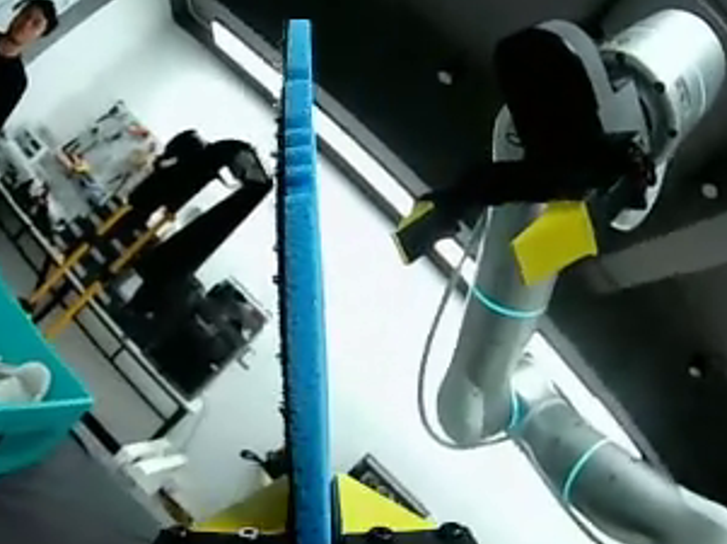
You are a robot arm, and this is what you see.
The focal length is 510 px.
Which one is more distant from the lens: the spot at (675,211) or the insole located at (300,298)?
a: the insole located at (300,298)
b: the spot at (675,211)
b
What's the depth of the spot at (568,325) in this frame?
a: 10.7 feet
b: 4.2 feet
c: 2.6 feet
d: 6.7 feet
a
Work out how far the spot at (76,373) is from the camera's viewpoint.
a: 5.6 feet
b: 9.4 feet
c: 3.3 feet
b
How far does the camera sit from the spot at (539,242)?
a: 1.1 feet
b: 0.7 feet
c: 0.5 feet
b
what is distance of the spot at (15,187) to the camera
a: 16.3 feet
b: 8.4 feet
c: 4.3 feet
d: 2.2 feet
b
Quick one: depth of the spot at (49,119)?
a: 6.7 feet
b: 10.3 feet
b
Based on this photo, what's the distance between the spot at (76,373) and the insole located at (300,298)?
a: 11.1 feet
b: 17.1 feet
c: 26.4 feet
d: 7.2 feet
a
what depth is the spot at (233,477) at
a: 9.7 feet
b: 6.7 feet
a
